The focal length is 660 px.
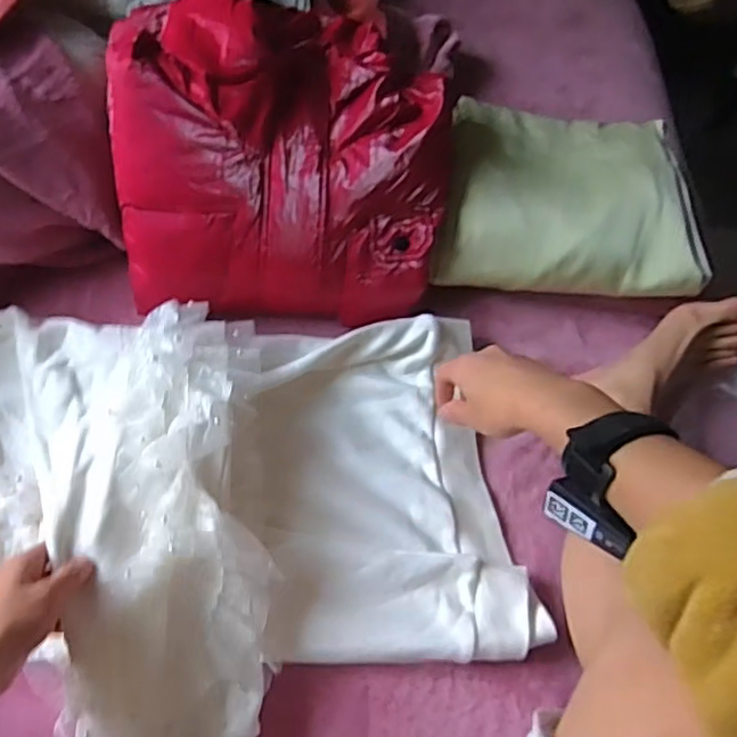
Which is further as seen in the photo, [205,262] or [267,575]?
[205,262]

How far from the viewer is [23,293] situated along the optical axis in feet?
2.29

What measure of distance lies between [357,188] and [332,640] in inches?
17.08

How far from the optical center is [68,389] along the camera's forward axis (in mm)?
601

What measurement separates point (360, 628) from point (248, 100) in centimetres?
49.9

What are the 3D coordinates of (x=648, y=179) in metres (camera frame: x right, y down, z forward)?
(0.285, -0.196, 0.787)

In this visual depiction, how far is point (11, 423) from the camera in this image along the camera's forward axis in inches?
24.09

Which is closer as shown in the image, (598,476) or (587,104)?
(598,476)

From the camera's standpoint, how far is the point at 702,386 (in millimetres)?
780

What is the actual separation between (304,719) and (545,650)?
22.3cm

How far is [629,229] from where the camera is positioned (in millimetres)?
760

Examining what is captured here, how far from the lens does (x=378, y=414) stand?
68.9cm

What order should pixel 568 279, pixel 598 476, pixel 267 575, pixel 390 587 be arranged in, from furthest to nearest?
pixel 568 279, pixel 390 587, pixel 267 575, pixel 598 476

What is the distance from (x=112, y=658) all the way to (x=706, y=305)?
26.71 inches

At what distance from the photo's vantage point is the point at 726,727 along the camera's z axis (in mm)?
315

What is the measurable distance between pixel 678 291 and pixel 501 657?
434 millimetres

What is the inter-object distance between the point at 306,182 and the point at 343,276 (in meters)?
0.10

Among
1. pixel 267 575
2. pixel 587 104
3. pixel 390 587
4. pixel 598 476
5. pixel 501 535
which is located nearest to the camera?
pixel 598 476

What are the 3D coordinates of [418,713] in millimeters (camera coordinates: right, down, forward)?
(40, 302, 572)

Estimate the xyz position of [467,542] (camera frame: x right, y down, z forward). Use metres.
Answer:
(0.088, 0.168, 0.647)

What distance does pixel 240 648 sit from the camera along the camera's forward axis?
0.52 metres

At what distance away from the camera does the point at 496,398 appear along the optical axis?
0.49 meters

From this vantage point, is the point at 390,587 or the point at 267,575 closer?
the point at 267,575
